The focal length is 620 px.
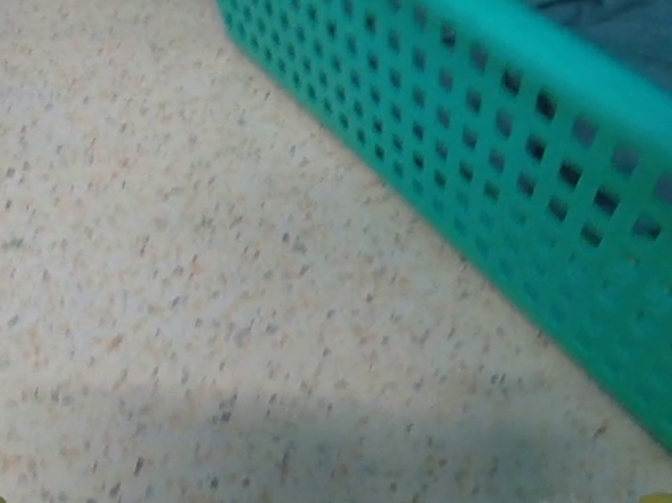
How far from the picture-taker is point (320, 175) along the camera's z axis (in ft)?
0.813

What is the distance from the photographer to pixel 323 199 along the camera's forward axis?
23.9 centimetres

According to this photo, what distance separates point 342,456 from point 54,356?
0.094 meters

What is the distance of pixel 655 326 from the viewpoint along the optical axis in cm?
15.0

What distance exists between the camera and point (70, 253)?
0.703 feet

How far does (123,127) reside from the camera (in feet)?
0.853

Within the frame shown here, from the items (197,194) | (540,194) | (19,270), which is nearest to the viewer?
(540,194)

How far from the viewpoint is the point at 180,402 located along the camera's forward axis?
0.591 feet

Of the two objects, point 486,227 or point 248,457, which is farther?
point 486,227

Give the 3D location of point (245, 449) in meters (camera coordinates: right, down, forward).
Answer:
(-0.026, 0.056, 0.172)

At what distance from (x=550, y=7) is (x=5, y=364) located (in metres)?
0.255

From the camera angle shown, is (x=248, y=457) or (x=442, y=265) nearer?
(x=248, y=457)

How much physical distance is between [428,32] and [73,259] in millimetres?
139

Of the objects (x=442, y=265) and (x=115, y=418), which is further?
(x=442, y=265)

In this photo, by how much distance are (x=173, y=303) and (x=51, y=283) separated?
0.043 m

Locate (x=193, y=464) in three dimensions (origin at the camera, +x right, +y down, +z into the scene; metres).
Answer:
(-0.040, 0.059, 0.168)

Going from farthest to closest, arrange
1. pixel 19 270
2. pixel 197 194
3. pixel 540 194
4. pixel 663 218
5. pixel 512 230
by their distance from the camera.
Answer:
1. pixel 197 194
2. pixel 19 270
3. pixel 512 230
4. pixel 540 194
5. pixel 663 218

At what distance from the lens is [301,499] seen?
0.540ft

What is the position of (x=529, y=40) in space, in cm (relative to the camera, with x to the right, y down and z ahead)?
(3.7, -4.0, 12.3)

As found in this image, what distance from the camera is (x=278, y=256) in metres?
0.220

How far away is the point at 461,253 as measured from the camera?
0.226 meters

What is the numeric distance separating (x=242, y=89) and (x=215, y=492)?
181 millimetres

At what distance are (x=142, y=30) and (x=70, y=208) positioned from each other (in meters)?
0.121
